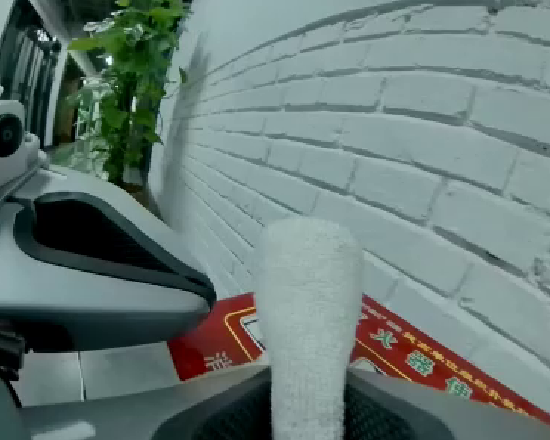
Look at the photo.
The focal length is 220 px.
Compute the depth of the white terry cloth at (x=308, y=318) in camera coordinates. 0.082 meters.
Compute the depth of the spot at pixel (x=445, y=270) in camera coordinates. 0.197 meters.
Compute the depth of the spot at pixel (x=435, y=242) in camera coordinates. 0.210 meters.
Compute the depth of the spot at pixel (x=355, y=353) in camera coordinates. 0.136 meters.
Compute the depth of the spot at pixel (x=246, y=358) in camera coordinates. 0.128 meters.
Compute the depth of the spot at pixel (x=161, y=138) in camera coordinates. 1.876 meters.
